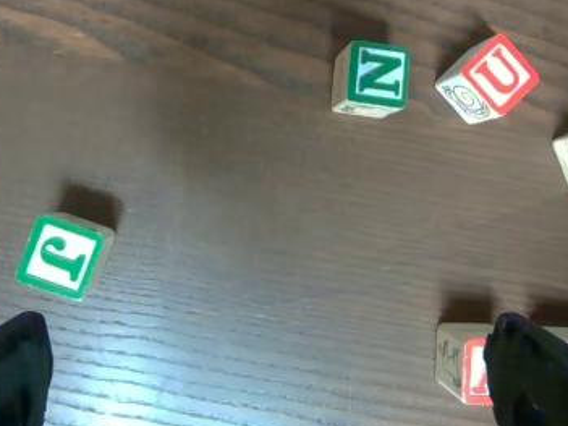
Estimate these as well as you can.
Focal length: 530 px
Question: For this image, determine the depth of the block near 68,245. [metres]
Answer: 0.22 m

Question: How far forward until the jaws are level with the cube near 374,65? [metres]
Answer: 0.17 m

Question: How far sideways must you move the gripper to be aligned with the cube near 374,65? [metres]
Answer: 0.05 m right

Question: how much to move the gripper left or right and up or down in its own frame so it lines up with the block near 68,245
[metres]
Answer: 0.08 m left / 0.06 m down

